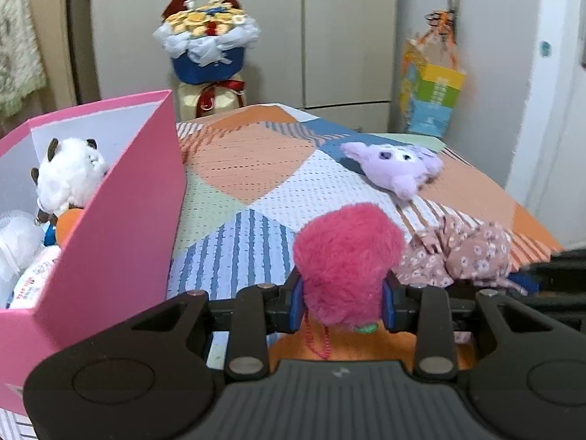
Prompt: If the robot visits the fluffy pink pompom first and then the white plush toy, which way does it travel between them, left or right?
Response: Left

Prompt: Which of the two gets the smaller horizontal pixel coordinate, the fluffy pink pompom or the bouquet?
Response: The bouquet

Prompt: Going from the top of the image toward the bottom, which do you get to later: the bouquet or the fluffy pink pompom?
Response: The fluffy pink pompom

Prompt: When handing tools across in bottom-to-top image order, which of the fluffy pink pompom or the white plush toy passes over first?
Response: The fluffy pink pompom

